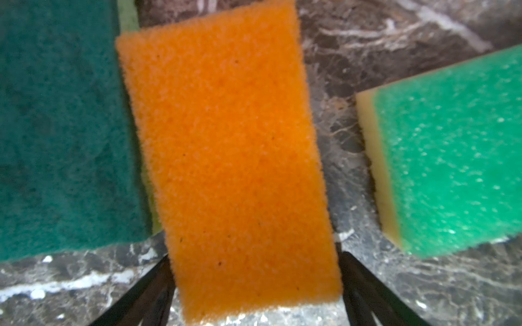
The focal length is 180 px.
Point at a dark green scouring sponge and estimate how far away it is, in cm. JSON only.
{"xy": [64, 127], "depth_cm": 7.3}
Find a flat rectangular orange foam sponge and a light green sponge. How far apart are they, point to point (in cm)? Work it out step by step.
Flat rectangular orange foam sponge: at (226, 157), depth: about 7.4 cm
Light green sponge: at (452, 157), depth: about 7.1 cm
Difference in the image plane: about 8.9 cm
Depth difference = 7.4 - 7.1 = 0.3 cm
Total distance = sqrt(difference in the image plane^2 + depth difference^2) = sqrt(8.9^2 + 0.3^2) = 8.9 cm
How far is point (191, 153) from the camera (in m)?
0.074
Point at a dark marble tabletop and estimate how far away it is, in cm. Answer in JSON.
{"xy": [409, 42], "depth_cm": 8.7}
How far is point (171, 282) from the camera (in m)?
0.090
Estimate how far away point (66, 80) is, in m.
0.072
